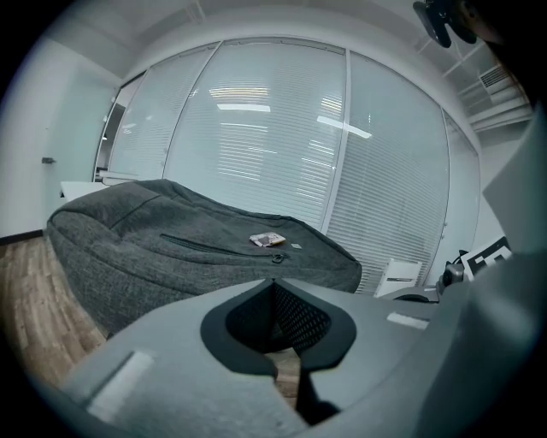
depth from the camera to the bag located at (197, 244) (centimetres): 13.4
